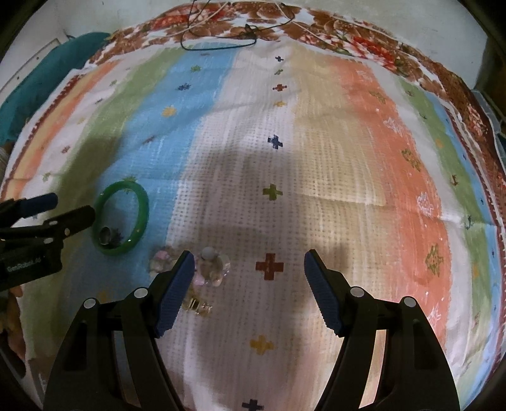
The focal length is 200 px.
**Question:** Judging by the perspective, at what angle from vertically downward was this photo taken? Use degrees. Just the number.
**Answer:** 25

